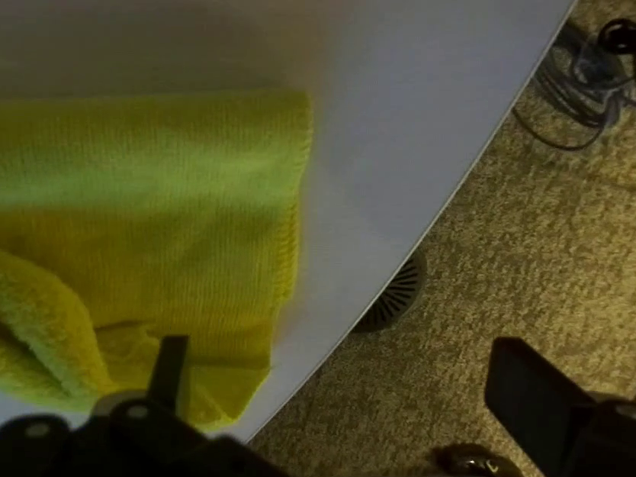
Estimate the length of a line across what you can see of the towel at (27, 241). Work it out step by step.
True size ≈ 10.4 cm
Edges: (27, 101), (27, 400)
Apparent size = 400 − 101 = 299 px
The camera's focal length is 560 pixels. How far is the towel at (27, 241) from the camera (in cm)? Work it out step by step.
Depth = focal length × true size / apparent size = 560 × 10.4 / 299 = 19.5 cm
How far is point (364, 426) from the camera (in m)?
1.330
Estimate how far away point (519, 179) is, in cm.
108.1
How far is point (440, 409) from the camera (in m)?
1.336
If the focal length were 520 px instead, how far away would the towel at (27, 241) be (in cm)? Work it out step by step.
Depth = focal length × true size / apparent size = 520 × 10.4 / 299 = 18.1 cm
